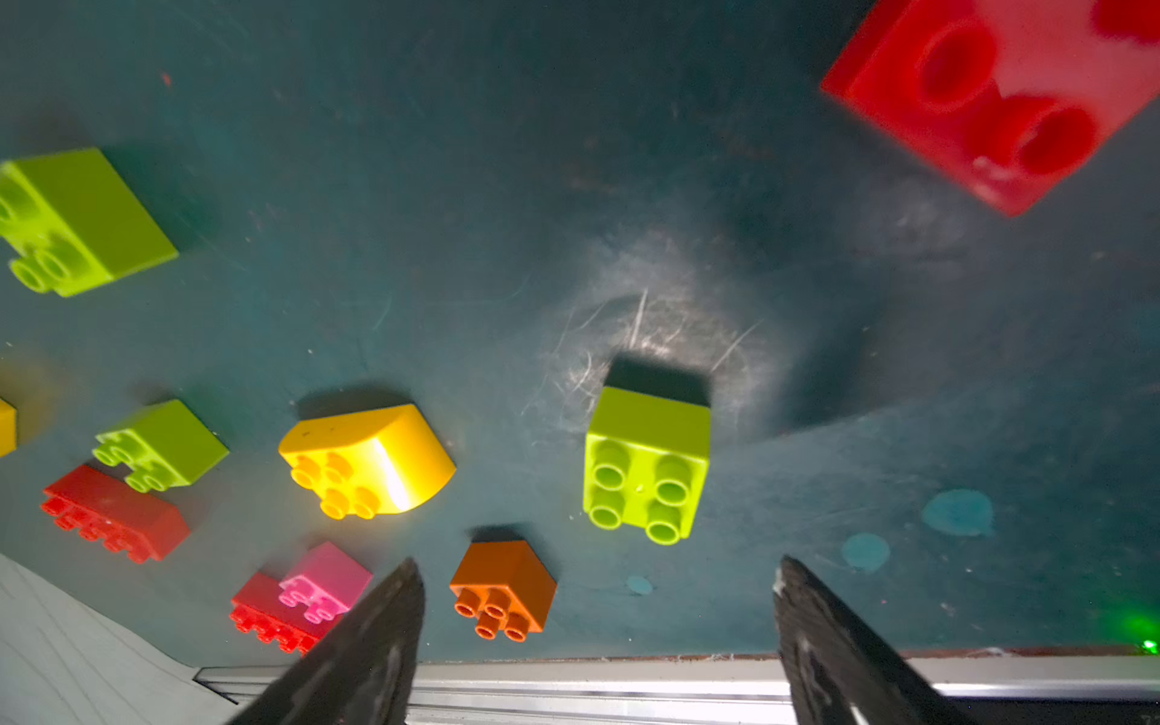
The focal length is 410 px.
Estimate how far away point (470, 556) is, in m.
0.174
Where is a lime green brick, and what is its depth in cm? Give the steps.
Location: (646, 451)
Edges: (632, 525), (658, 397)
Apparent size = √((658 - 632)² + (525 - 397)²) = 131 px
True size ≈ 3.5 cm
Depth = focal length · true size / apparent size = 410 · 3.5 / 131 = 11.0 cm
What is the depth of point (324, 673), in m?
0.062
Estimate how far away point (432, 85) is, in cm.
8.7
